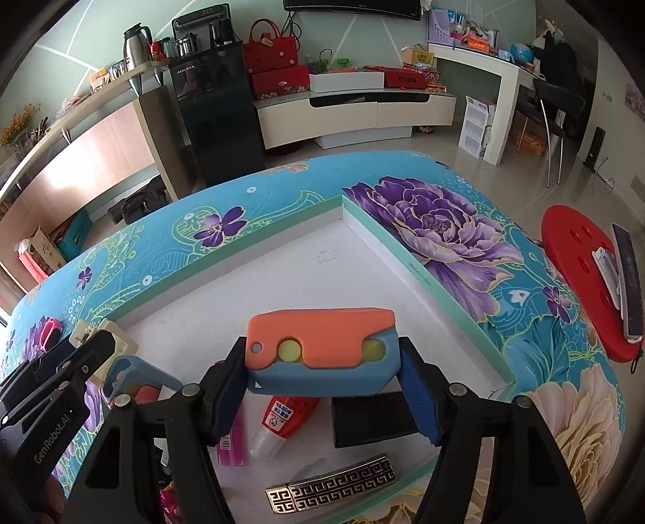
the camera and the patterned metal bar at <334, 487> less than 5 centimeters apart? No.
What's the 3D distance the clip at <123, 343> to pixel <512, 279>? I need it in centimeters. 34.4 centimeters.
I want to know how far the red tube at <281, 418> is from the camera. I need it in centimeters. 13.1 centimeters.
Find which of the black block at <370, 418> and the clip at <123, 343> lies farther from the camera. The clip.
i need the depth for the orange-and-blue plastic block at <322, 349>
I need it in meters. 0.102 meters.
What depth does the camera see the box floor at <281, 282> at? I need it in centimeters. 21.7 centimeters.
